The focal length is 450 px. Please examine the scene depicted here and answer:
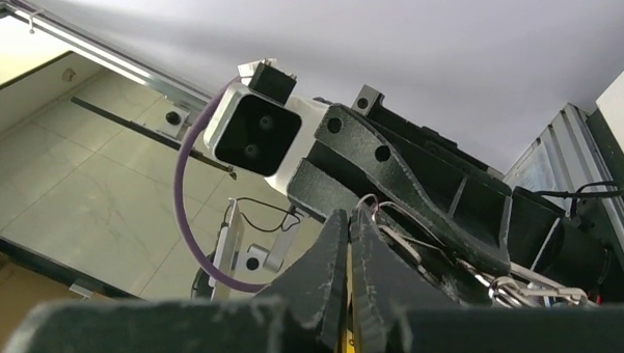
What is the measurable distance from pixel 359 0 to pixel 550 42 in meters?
0.277

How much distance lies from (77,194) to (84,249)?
392mm

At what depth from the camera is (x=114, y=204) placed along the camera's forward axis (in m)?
2.871

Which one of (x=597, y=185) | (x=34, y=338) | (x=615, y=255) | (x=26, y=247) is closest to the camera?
(x=34, y=338)

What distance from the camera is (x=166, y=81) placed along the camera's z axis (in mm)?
807

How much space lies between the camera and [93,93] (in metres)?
3.396

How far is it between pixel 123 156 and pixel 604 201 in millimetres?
3094

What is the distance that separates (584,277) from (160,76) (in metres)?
0.717

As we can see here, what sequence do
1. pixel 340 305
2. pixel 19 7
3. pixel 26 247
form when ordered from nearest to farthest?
pixel 340 305, pixel 19 7, pixel 26 247

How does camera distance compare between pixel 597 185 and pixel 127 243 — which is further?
pixel 127 243

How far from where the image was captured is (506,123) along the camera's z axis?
69.2cm

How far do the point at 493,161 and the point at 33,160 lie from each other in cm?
297.0

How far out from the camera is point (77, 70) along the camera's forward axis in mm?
3244

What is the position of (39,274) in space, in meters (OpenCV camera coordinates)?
(-1.440, 0.520, 2.540)

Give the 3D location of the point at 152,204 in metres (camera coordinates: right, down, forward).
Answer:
(-0.996, 0.170, 2.933)

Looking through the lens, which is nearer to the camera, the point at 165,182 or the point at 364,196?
the point at 364,196

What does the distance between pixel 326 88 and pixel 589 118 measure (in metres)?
0.404

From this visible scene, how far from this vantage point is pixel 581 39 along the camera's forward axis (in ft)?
1.893

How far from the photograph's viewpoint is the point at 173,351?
1.26 inches

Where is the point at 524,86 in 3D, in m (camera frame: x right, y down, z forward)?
(0.322, -0.136, 0.645)

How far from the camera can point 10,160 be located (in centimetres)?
287.7

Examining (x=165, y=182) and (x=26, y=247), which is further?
(x=165, y=182)

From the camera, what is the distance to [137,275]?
2614mm
